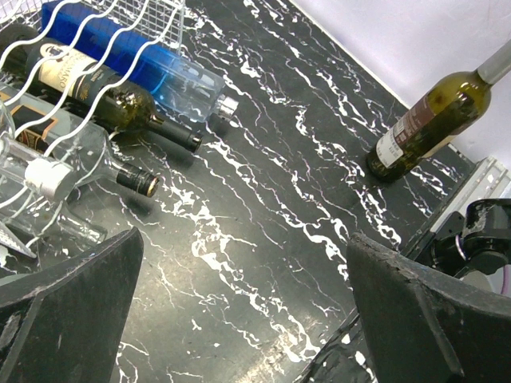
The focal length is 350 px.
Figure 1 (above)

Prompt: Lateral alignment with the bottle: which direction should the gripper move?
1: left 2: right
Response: 2

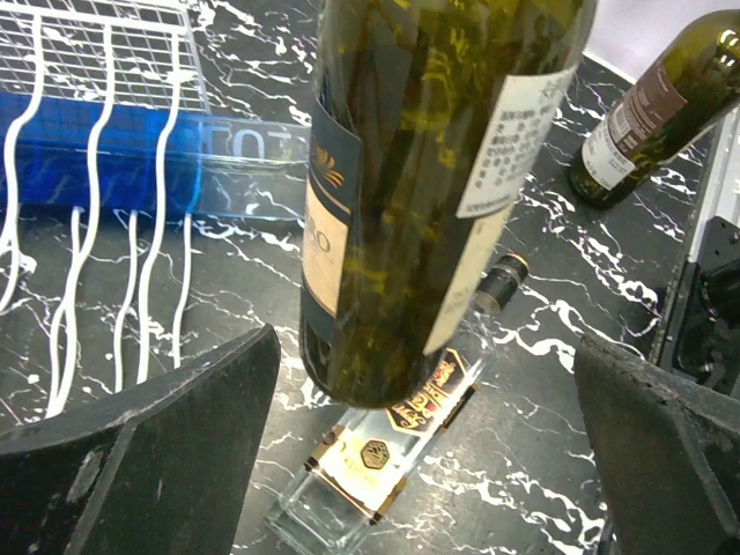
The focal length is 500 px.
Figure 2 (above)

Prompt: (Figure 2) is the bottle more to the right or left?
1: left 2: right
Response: 2

